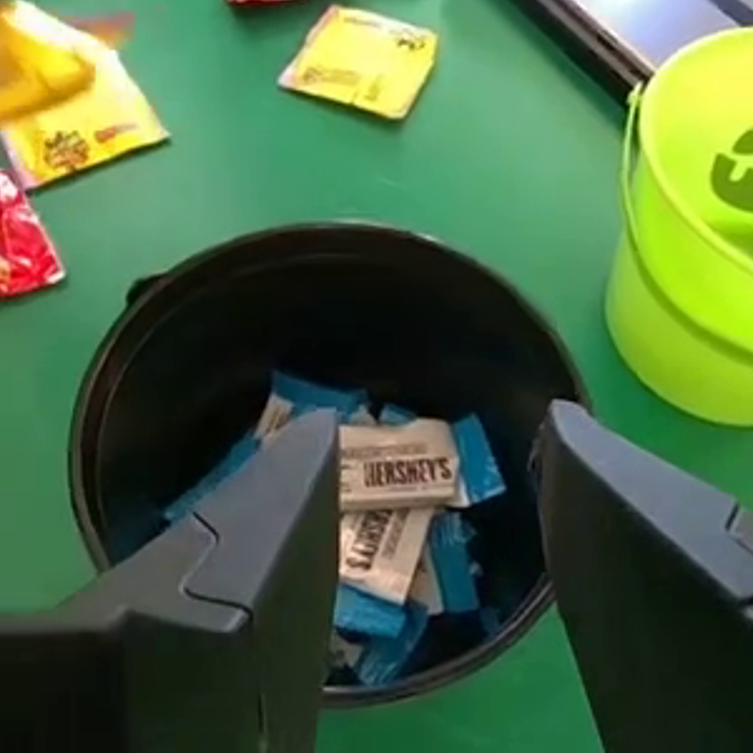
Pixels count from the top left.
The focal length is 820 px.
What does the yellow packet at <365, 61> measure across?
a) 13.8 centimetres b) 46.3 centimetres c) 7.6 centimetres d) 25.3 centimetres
c)
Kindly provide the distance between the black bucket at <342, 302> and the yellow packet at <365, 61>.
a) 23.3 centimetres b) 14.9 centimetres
a)
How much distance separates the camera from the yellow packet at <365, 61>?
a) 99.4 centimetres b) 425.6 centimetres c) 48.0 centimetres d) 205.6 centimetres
c)
